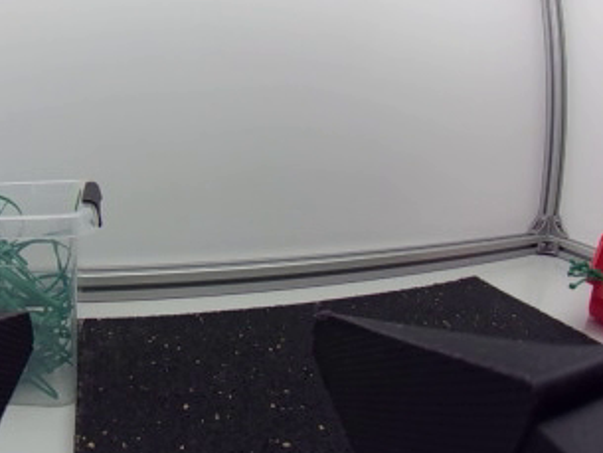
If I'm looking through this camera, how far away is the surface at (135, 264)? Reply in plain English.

About 23.8 in.

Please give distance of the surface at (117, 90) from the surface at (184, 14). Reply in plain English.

approx 5.6 in

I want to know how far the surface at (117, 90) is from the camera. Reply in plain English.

The surface at (117, 90) sits about 21.3 in away.

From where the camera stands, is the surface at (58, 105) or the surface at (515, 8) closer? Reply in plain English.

The closer one is the surface at (58, 105).

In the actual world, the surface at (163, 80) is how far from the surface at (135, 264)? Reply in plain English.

That's roughly 10.4 in.

